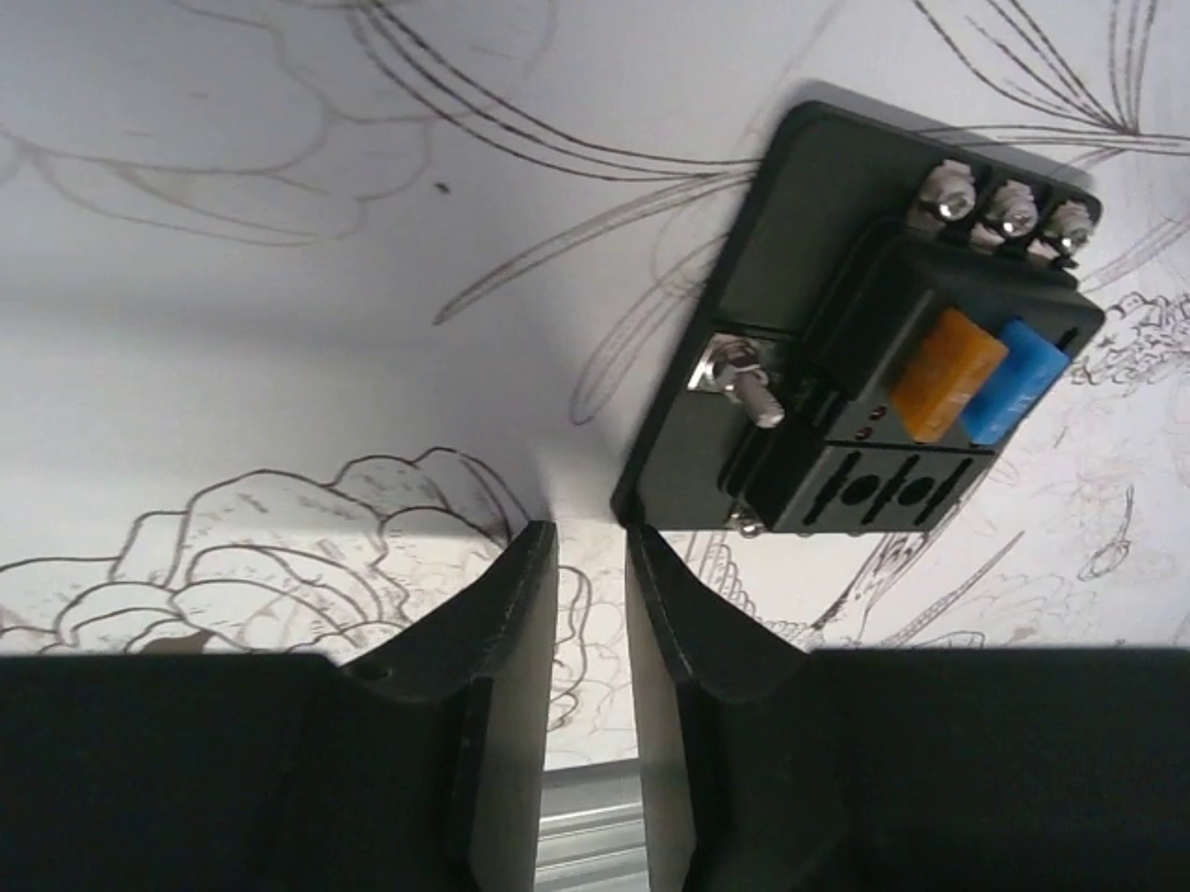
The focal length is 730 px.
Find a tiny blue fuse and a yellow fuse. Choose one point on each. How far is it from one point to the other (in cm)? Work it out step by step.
Tiny blue fuse: pixel (1034, 363), depth ≈ 11.6 cm
Yellow fuse: pixel (956, 357), depth ≈ 11.1 cm
Difference in the image plane ≈ 1.5 cm
Depth difference = 11.6 − 11.1 = 0.5 cm
Distance = √(difference in the image plane² + depth difference²) = √(1.5² + 0.5²) = 1.6 cm
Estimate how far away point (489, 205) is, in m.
0.102
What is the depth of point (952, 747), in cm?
3.2
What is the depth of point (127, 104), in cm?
8.1
